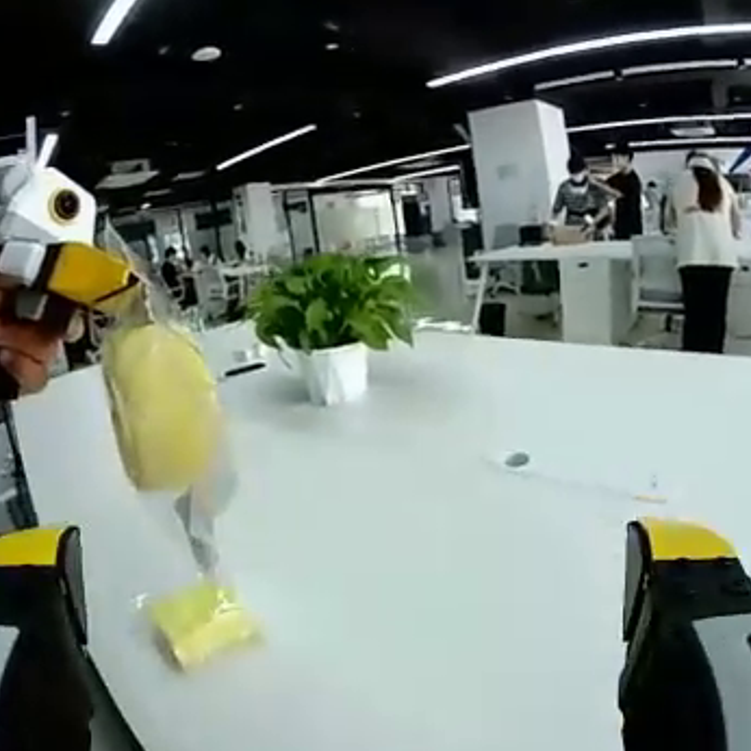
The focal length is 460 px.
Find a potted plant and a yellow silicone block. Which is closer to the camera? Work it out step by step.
Potted plant: pixel (331, 307), depth ≈ 88.3 cm
Yellow silicone block: pixel (200, 621), depth ≈ 34.6 cm
Comparison: 34.6 < 88.3
Closer to the camera: yellow silicone block
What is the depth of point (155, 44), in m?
2.679
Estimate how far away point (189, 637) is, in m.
0.329
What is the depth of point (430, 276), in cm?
547.0
